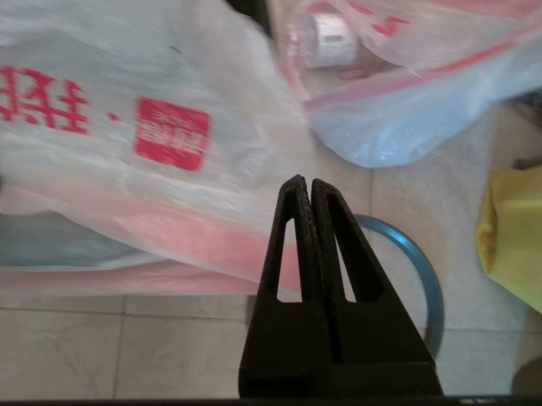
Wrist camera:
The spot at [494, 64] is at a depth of 0.278 m.
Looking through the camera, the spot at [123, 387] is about 0.428 m away.
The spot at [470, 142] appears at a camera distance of 0.514 m.
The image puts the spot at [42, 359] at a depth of 0.421 m.
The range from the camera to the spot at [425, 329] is 0.479 m.
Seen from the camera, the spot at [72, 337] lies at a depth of 0.427 m.
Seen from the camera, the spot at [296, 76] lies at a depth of 0.461 m.
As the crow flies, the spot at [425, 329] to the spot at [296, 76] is 0.373 m.
